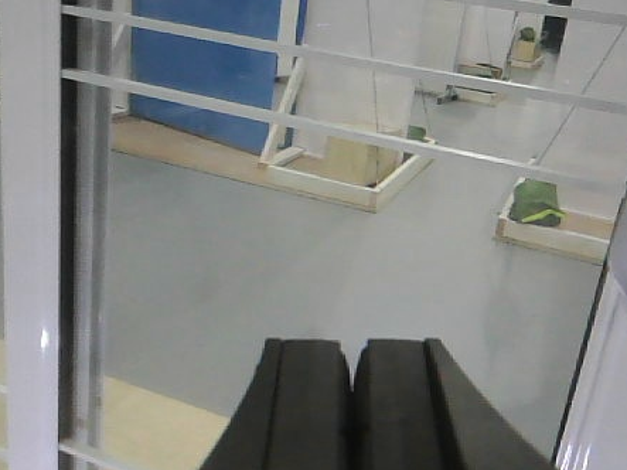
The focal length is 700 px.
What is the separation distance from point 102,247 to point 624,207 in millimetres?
563

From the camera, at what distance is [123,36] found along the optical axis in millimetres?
722

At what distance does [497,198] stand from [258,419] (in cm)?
55.5

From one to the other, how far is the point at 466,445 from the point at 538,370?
62.3 centimetres

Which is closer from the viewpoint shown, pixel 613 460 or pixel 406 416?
pixel 406 416

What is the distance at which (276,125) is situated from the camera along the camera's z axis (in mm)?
688

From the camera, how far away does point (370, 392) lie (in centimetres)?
9.9

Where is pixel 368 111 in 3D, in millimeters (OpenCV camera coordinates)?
(51, -116, 645)

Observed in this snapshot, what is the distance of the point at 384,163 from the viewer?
650mm

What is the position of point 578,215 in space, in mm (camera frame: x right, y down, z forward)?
(230, -17, 601)

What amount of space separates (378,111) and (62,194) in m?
0.402

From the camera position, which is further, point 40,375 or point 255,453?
point 40,375

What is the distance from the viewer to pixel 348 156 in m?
0.663

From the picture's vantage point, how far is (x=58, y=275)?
2.826ft

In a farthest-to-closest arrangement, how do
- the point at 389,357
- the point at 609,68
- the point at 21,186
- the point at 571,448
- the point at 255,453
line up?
1. the point at 21,186
2. the point at 571,448
3. the point at 609,68
4. the point at 389,357
5. the point at 255,453

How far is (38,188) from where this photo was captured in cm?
83.0

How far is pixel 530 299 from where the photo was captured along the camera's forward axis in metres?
0.642

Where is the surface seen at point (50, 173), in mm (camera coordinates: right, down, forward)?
(-296, -71, 811)

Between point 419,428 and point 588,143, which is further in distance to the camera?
point 588,143

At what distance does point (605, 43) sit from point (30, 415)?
32.13 inches

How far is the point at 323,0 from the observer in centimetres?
64.1

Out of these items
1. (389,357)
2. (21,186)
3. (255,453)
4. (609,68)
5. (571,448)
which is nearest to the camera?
(255,453)
